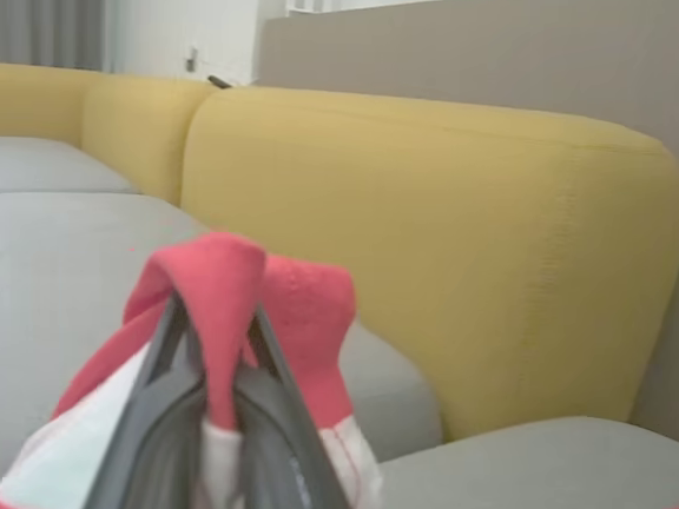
farther-by pixel x=158, y=152 vs pixel x=531, y=222: 92 cm
pixel x=651, y=490 observed depth: 57 cm
pixel x=258, y=138 depth estimate: 125 cm
shallower of pixel x=166, y=182 and pixel x=582, y=455: pixel x=582, y=455
pixel x=117, y=150 camera depth: 202 cm
